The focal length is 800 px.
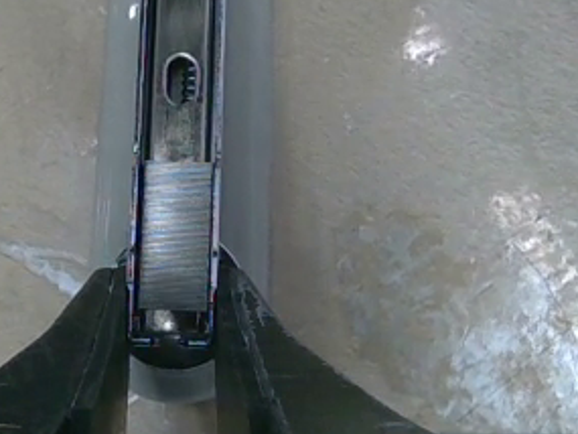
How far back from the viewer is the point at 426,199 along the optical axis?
165mm

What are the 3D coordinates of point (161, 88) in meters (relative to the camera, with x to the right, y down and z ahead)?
(-0.023, -0.023, 0.142)

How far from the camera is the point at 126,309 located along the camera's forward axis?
121 mm

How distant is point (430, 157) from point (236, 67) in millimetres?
45

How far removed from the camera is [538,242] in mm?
162

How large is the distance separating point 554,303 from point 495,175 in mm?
27

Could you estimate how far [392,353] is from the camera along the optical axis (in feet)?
0.54

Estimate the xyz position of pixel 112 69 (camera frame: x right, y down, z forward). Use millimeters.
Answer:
(-40, -33, 177)

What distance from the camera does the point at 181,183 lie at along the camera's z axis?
0.14m

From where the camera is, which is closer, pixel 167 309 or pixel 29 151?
pixel 167 309

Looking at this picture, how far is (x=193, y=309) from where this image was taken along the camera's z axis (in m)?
0.14

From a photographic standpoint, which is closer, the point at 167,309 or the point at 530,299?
the point at 167,309

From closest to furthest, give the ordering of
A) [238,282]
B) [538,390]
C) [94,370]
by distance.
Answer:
1. [94,370]
2. [238,282]
3. [538,390]

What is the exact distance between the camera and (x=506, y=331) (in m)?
0.16

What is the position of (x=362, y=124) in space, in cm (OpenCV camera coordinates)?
(1.5, -1.9, 16.8)

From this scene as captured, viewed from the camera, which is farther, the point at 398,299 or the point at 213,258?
the point at 398,299

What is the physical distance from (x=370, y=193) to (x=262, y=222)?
0.02 m

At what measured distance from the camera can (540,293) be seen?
16.1 centimetres

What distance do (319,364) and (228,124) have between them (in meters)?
0.08

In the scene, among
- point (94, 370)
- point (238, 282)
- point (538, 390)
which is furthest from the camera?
point (538, 390)

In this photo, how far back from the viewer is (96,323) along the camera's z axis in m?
0.11
